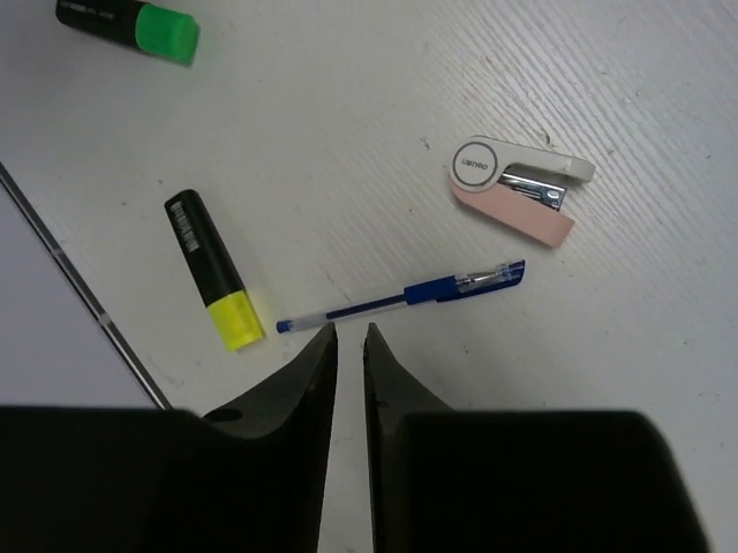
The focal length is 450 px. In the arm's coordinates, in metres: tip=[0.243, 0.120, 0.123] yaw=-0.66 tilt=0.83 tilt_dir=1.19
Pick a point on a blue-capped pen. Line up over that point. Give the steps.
Blue-capped pen: pixel (457, 287)
Where the gripper would land: (413, 296)
Gap right in the image: about 0.023 m
Gap up in the image: about 0.006 m
Image right, in the arm's axes = (cos(yaw), sin(yaw)) = (cos(-0.66), sin(-0.66)) = (0.790, -0.613)
Image up, in the arm's axes = (-sin(yaw), cos(yaw)) = (0.613, 0.790)
Move = gap right * image right + gap up * image up = 0.023 * (0.790, -0.613) + 0.006 * (0.613, 0.790) = (0.022, -0.009) m
New position = tip + move = (0.243, 0.120) + (0.022, -0.009) = (0.265, 0.111) m
Distance to move = sqrt(0.022^2 + (-0.009)^2) = 0.024 m
Already lined up (within 0.02 m)? 0.024 >= 0.02, so no
